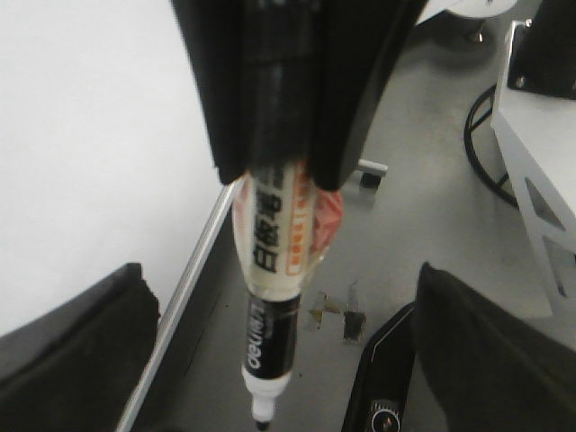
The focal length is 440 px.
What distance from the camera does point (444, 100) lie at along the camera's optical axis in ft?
4.59

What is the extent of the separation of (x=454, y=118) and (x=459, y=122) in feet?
0.07

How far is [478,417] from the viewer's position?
87 mm

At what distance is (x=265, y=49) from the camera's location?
0.07 meters

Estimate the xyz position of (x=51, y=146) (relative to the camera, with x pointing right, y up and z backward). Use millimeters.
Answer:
(-177, 37, -333)

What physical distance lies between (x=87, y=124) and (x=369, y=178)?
38.29 inches

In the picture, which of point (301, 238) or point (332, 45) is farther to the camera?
point (301, 238)

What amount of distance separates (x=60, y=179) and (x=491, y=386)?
0.34 m

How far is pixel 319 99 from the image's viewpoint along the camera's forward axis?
8.0cm

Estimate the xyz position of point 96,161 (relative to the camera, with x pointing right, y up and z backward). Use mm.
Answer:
(-156, 28, -361)

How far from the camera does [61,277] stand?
0.34 metres

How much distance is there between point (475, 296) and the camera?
0.325 feet

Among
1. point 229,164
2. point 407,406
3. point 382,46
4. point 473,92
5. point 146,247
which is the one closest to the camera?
point 382,46

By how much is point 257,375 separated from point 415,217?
114.2 centimetres

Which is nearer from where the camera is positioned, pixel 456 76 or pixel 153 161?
pixel 153 161

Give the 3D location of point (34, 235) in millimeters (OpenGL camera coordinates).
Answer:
(-185, -29, -325)

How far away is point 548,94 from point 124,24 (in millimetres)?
377

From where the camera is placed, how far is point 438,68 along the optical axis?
1461 mm

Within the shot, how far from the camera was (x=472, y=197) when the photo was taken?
4.035 ft

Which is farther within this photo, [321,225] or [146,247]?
[146,247]

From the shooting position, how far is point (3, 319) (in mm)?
309

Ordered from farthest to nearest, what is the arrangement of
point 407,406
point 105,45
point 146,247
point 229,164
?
point 407,406 → point 146,247 → point 105,45 → point 229,164

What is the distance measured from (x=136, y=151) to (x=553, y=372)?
370 mm
